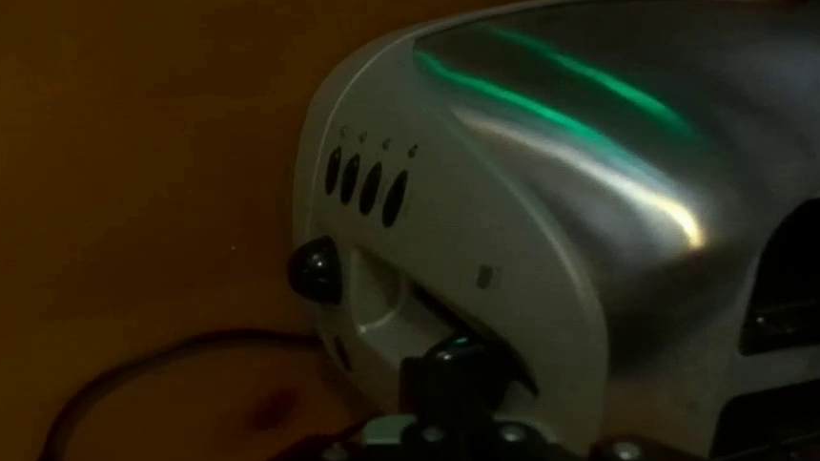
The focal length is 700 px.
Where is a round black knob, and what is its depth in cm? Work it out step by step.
Position in the image: (312, 267)
Edges: (311, 241), (316, 301)
Size in the image = √((316 − 311)² + (301 − 241)²) = 60 px
Physical size ≈ 2.2 cm
Distance from the camera = focal length × physical size / size in the image = 700 × 2.2 / 60 = 25.7 cm
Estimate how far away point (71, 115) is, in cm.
27.5
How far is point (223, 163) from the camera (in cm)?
30.1
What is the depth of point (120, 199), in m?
0.295
